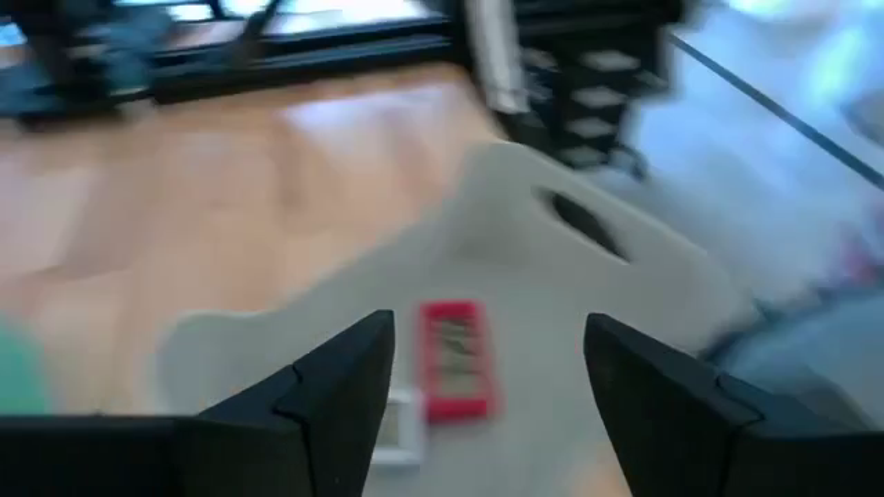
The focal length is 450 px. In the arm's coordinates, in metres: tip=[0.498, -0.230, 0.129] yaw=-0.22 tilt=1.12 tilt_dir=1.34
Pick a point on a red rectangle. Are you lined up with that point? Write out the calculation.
Red rectangle: pixel (453, 361)
Spot straight below the gripper: (466, 491)
Offset right in the image: about -0.005 m
Offset up in the image: about 0.056 m
Image right, in the arm's axes = (cos(yaw), sin(yaw)) = (cos(-0.22), sin(-0.22)) = (0.976, -0.218)
Image up, in the arm's axes = (-sin(yaw), cos(yaw)) = (0.218, 0.976)
Move = offset right * image right + offset up * image up = -0.005 * (0.976, -0.218) + 0.056 * (0.218, 0.976) = (0.007, 0.056) m
Target = tip + move = (0.498, -0.230) + (0.007, 0.056) = (0.505, -0.174) m
Length of the move = sqrt(0.007^2 + 0.056^2) = 0.056 m
Lined up (within 0.02 m)? 0.056 >= 0.02, so no
